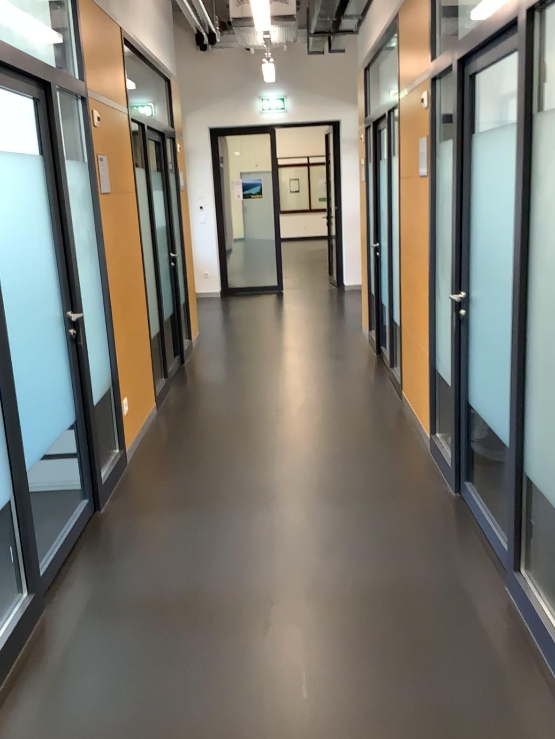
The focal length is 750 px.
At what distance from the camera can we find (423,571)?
3.04 m

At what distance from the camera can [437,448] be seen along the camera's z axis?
414cm

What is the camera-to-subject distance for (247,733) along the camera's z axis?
7.24 ft

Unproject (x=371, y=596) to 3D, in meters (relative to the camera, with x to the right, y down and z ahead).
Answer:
(0.36, 0.87, 2.89)

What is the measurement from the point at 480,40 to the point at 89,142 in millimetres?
2110

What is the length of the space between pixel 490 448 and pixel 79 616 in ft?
5.80

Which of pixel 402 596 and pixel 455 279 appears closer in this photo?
pixel 402 596

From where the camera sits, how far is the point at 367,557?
3.18m

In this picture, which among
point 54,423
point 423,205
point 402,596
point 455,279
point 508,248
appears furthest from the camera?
point 423,205

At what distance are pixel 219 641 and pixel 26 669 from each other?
0.66 meters

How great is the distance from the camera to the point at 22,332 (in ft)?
10.4

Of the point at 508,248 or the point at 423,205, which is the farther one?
the point at 423,205

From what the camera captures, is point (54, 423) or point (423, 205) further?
point (423, 205)

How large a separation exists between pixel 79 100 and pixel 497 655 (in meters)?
3.24

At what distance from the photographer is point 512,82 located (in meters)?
2.51

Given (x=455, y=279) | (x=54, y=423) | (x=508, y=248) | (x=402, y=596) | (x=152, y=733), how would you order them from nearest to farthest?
(x=152, y=733) → (x=508, y=248) → (x=402, y=596) → (x=54, y=423) → (x=455, y=279)

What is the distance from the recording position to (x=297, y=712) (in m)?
2.28

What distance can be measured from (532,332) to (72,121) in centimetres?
262

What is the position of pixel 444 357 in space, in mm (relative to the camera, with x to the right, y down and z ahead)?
(846, -63, 3786)

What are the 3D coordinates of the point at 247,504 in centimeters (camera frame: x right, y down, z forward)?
(-15, 68, 377)

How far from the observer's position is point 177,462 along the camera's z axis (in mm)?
4431

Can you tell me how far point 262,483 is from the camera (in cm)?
403

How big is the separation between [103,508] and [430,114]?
105 inches
